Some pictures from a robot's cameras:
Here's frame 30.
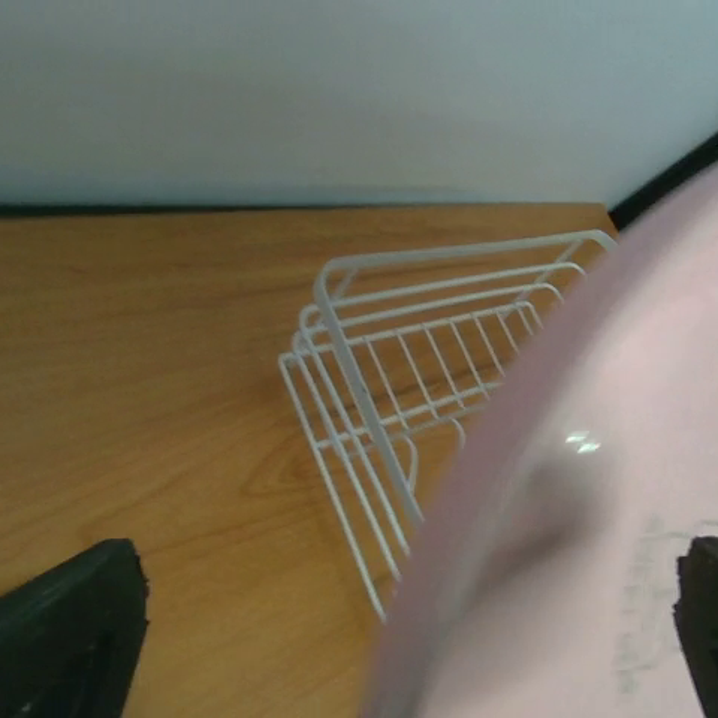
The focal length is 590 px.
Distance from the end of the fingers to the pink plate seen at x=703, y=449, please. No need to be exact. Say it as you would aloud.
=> seven centimetres
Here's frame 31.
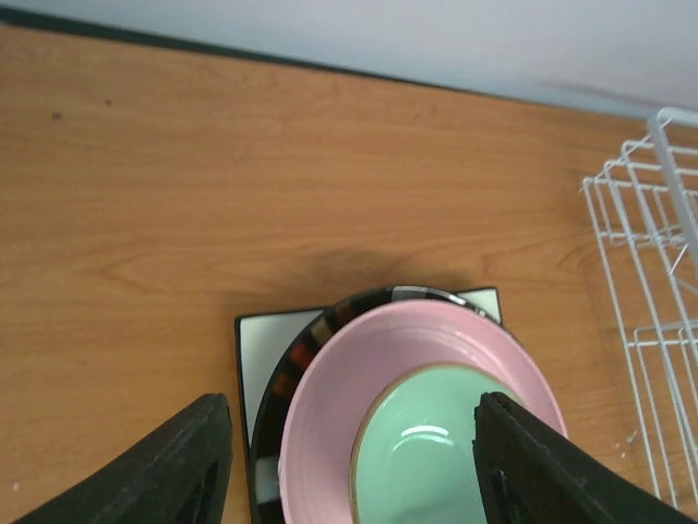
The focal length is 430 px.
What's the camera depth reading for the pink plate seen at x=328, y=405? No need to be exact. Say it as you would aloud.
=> twenty-six centimetres
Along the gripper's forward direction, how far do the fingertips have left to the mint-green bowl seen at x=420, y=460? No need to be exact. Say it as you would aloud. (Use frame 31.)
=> eleven centimetres
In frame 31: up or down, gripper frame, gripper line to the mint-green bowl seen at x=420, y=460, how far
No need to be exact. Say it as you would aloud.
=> down: fourteen centimetres
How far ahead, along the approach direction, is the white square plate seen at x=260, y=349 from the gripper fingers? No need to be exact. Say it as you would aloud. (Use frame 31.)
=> sixteen centimetres
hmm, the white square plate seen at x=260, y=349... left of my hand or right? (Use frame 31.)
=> left
